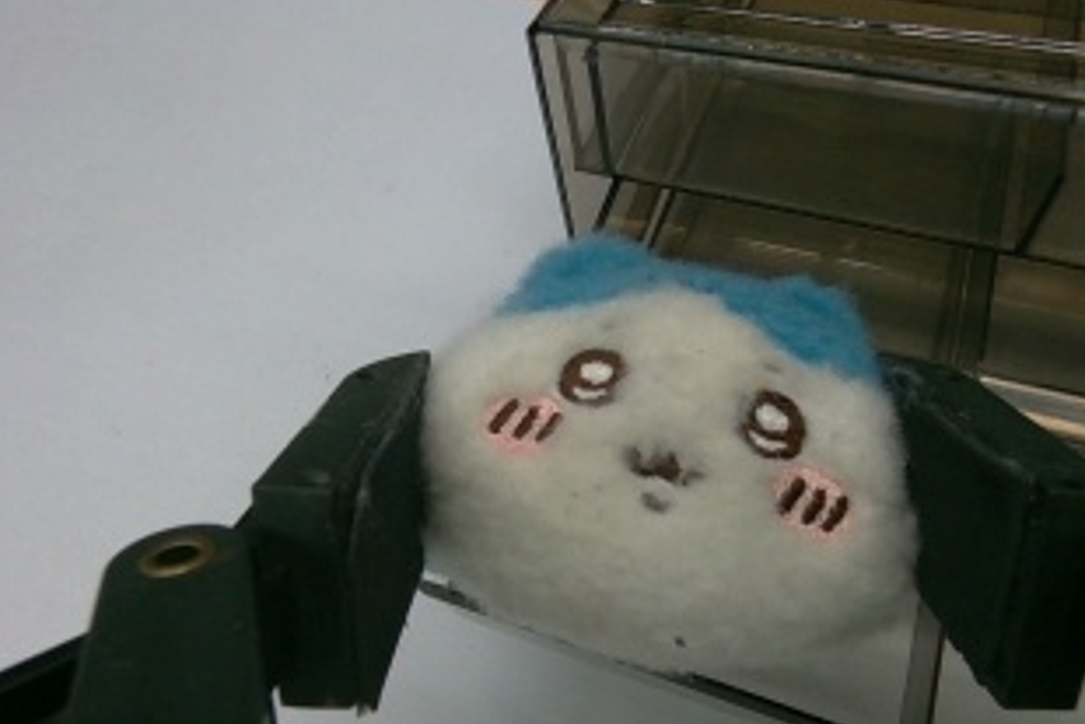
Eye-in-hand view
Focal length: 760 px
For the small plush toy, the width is 2 inches.
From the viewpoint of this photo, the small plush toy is 3 inches away.
